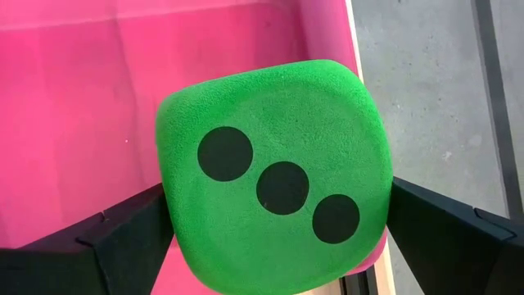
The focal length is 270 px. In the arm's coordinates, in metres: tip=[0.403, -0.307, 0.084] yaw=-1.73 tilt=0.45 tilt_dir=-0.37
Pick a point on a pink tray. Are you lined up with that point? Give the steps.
Pink tray: pixel (99, 56)
Where the gripper would land: (287, 191)
Gap right in the picture ≈ -0.116 m
Gap up in the picture ≈ 0.088 m
Picture right, in the arm's axes = (cos(yaw), sin(yaw)) = (cos(-1.73), sin(-1.73)) = (-0.159, -0.987)
Picture up, in the arm's axes = (-sin(yaw), cos(yaw)) = (0.987, -0.159)
Move = gap right * picture right + gap up * picture up = -0.116 * (-0.159, -0.987) + 0.088 * (0.987, -0.159) = (0.105, 0.101) m
Target = tip + move = (0.403, -0.307) + (0.105, 0.101) = (0.508, -0.206) m
Distance to move = sqrt(0.105^2 + 0.101^2) = 0.146 m
Lined up (within 0.02 m)? 0.146 >= 0.02, so no
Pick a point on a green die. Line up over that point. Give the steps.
Green die: pixel (272, 142)
Where the gripper would land: (287, 191)
Gap right in the picture ≈ -0.010 m
Gap up in the picture ≈ 0.018 m
Picture right, in the arm's axes = (cos(yaw), sin(yaw)) = (cos(-1.73), sin(-1.73)) = (-0.159, -0.987)
Picture up, in the arm's axes = (-sin(yaw), cos(yaw)) = (0.987, -0.159)
Move = gap right * picture right + gap up * picture up = -0.010 * (-0.159, -0.987) + 0.018 * (0.987, -0.159) = (0.019, 0.007) m
Target = tip + move = (0.403, -0.307) + (0.019, 0.007) = (0.422, -0.300) m
Distance to move = sqrt(0.019^2 + 0.007^2) = 0.02025 m
Lined up before moving (within 0.02 m)? 0.02025 >= 0.02, so no
